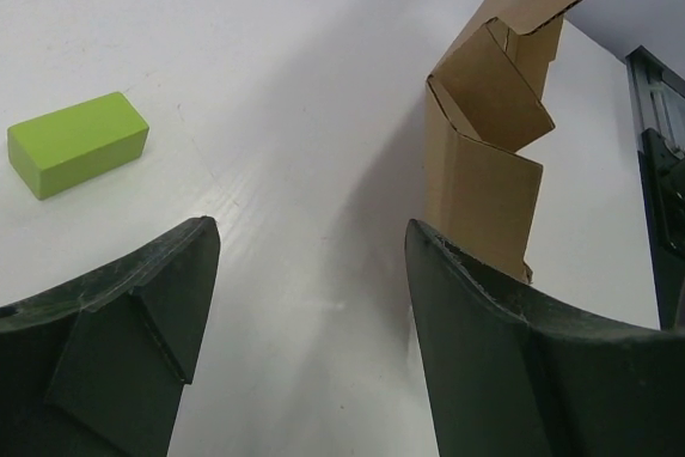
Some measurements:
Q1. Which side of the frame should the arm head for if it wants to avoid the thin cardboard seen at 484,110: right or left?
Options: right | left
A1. left

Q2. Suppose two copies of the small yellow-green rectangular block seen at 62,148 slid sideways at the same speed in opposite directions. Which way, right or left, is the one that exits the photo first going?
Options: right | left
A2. left

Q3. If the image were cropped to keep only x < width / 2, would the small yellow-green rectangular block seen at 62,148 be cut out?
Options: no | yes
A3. no

